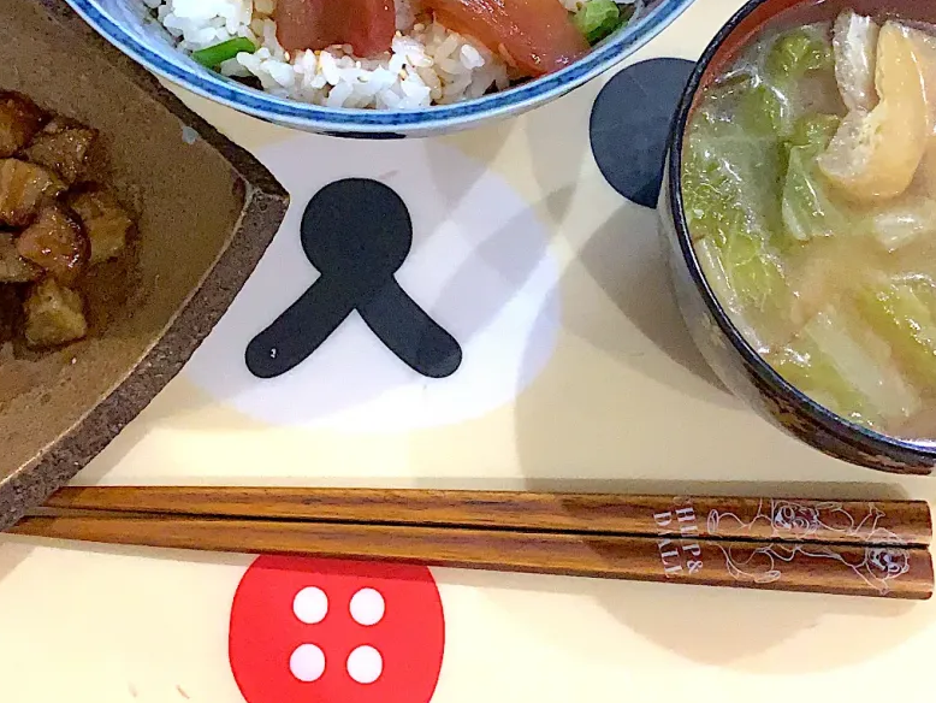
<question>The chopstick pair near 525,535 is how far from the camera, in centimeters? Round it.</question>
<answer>Around 37 cm.</answer>
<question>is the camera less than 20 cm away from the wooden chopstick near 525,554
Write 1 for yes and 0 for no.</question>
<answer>0</answer>
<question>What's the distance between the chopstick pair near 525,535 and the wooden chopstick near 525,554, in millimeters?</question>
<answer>Around 4 mm, point to point.</answer>
